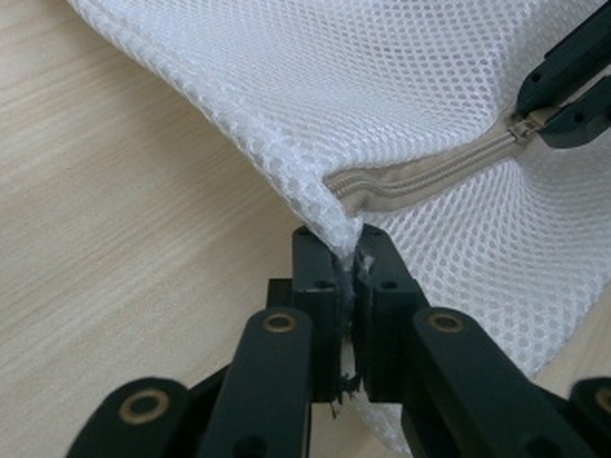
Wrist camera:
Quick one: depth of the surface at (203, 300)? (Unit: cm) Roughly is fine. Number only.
13
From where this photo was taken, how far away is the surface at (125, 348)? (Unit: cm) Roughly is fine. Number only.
12
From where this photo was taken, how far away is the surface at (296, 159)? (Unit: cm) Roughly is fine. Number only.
10
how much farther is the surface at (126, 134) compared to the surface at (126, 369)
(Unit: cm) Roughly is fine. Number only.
4
